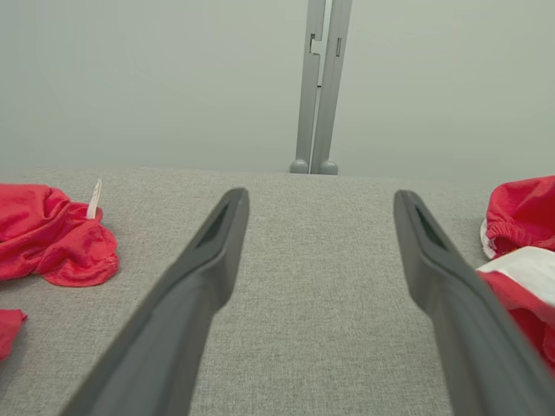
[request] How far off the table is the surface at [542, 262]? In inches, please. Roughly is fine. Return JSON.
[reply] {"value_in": 4}
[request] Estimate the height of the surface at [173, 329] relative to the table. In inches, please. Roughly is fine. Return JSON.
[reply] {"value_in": 6}
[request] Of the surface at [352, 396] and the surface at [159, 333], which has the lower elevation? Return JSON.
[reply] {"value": "surface at [352, 396]"}
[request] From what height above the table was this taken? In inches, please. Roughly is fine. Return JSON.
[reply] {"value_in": 9}
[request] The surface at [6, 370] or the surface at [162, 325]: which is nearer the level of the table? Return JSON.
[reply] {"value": "surface at [6, 370]"}
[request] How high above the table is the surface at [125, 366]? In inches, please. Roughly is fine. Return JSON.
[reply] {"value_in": 6}
